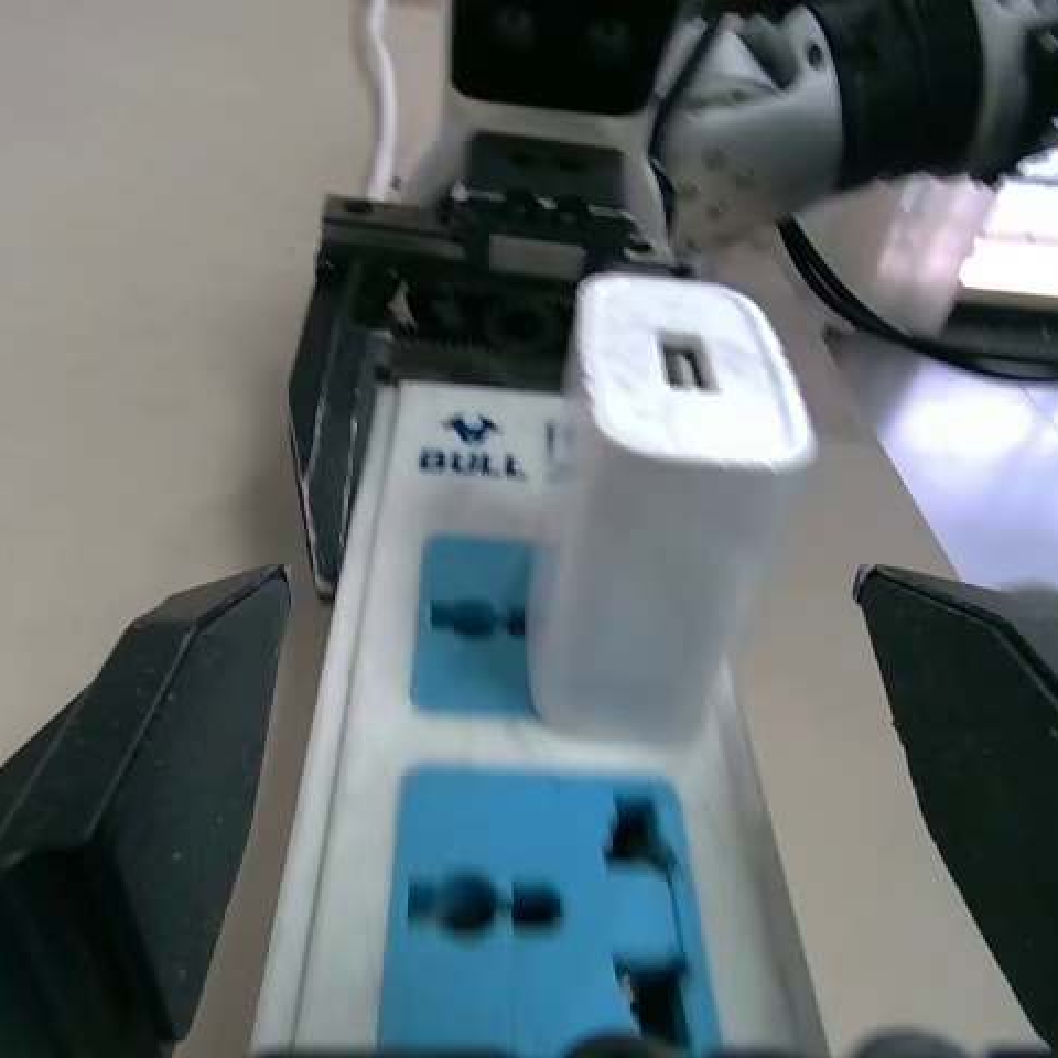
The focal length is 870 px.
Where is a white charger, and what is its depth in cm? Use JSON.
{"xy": [668, 516], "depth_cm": 9.1}
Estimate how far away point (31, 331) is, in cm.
23.0
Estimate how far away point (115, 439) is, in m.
0.20
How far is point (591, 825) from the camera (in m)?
0.10
